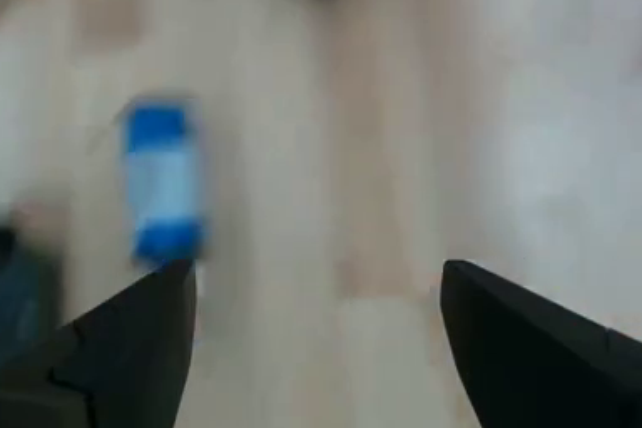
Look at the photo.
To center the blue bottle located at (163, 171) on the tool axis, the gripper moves 6.1 centimetres to the left and 2.6 centimetres down.
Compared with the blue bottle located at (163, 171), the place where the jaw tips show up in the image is lower.
